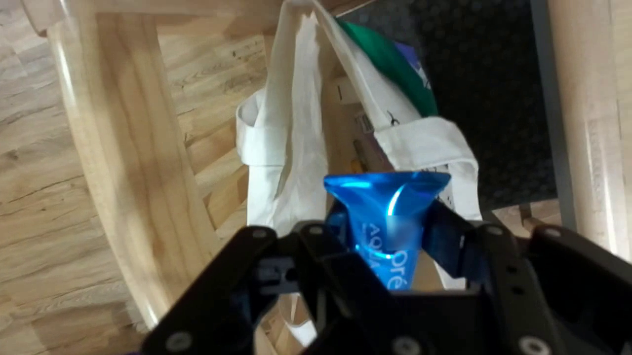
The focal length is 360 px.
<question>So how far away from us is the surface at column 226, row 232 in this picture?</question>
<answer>28.9cm.</answer>
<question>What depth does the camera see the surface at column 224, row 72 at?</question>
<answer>103.6cm.</answer>
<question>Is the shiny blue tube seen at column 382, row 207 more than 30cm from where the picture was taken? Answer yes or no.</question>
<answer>No.</answer>
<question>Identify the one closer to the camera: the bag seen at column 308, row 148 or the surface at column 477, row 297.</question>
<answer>The surface at column 477, row 297.</answer>
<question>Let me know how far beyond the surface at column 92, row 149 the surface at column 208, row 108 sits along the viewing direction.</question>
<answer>89.6cm.</answer>
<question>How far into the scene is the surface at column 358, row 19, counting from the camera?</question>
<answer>55.3cm.</answer>
